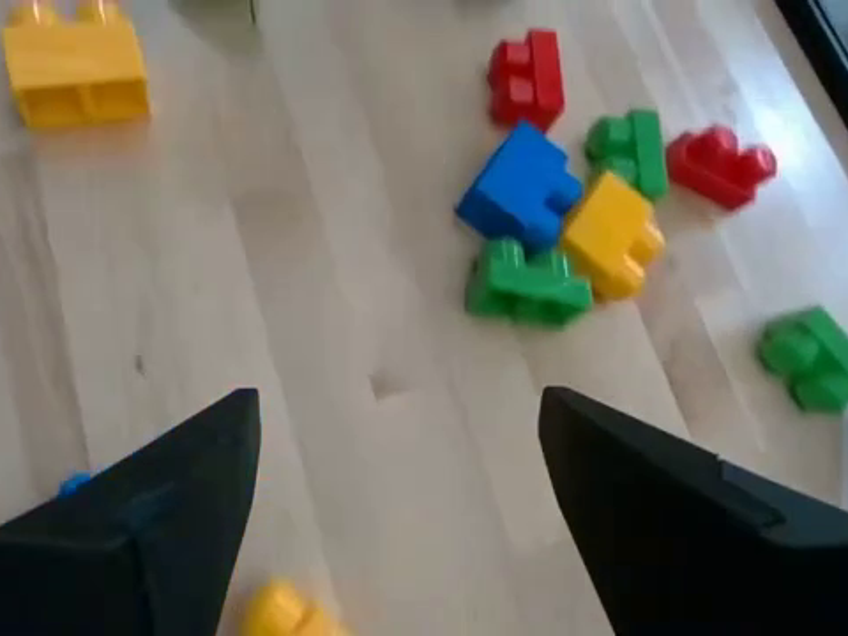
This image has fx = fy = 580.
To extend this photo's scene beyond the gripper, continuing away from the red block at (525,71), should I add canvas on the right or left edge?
left
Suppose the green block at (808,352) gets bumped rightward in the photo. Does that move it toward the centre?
no
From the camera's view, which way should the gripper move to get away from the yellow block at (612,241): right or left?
left
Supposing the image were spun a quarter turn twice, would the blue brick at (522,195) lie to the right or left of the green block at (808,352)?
right
